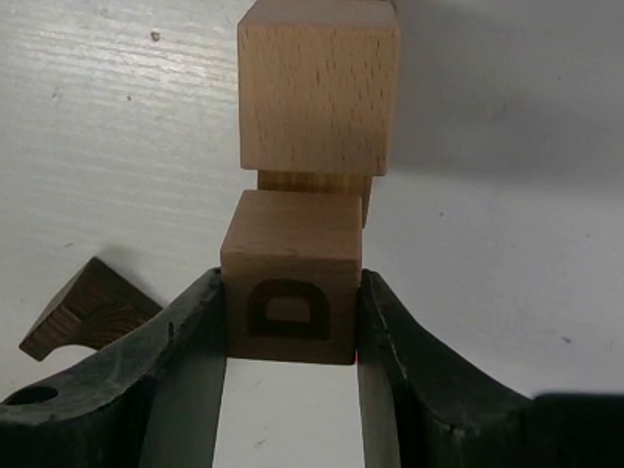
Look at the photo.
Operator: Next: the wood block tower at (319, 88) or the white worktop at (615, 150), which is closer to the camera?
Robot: The wood block tower, I think.
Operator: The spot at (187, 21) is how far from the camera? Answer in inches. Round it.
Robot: Depth: 7 in.
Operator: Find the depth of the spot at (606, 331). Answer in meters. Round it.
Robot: Estimated at 0.23 m.
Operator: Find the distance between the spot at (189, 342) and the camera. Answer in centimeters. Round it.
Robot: I'd say 10 cm.
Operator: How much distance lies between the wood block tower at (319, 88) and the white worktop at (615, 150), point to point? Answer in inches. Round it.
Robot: My estimate is 5 in.
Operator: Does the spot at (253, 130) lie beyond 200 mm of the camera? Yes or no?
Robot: no
